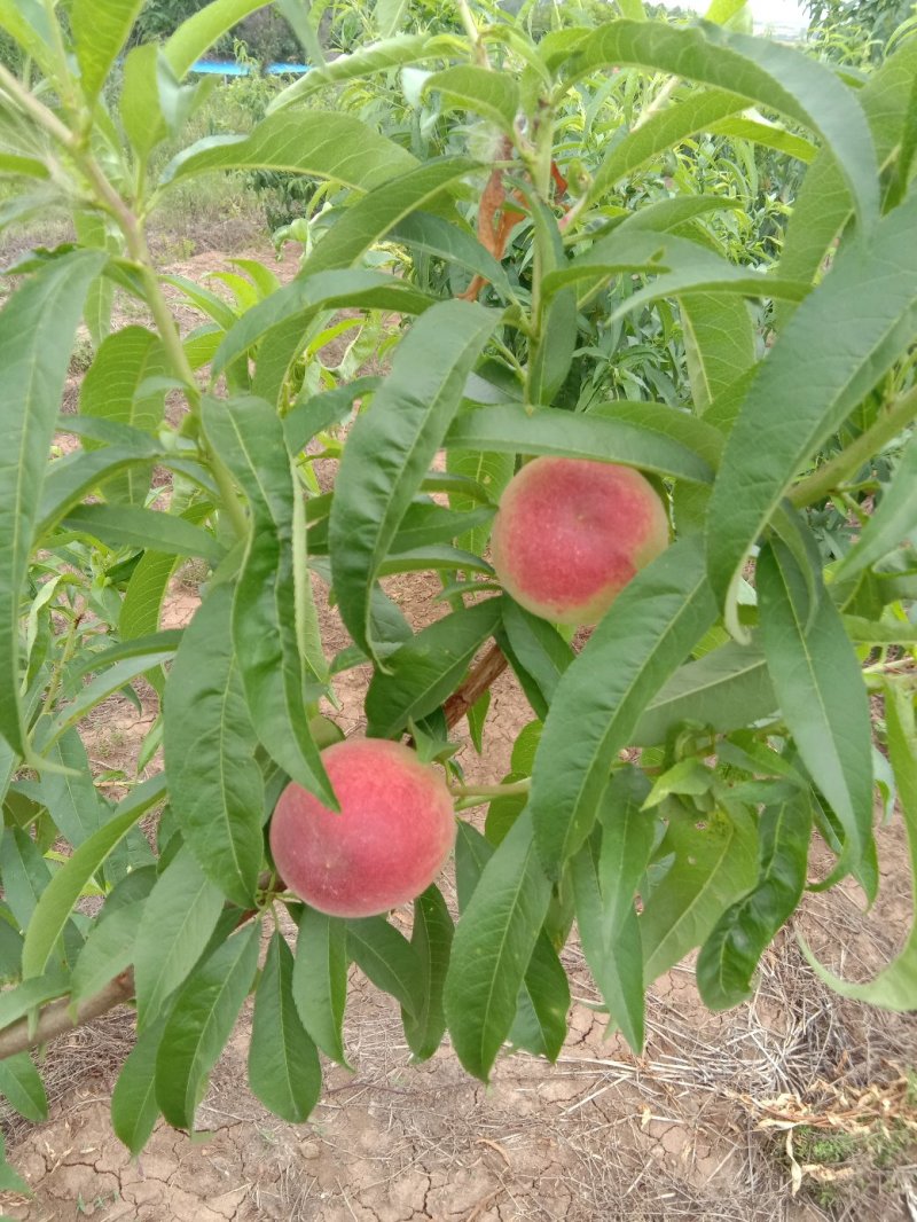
[request] How long is the green leaf seen at (269, 586) in actual size?
[reply] 13.2cm.
[request] Which has the larger distance to the camera, the green leaf seen at (269, 586) or the peach seen at (366, 831)?
[reply] The peach.
[request] From this photo, how wide is the peach seen at (366, 831)?
[reply] 7.0cm.
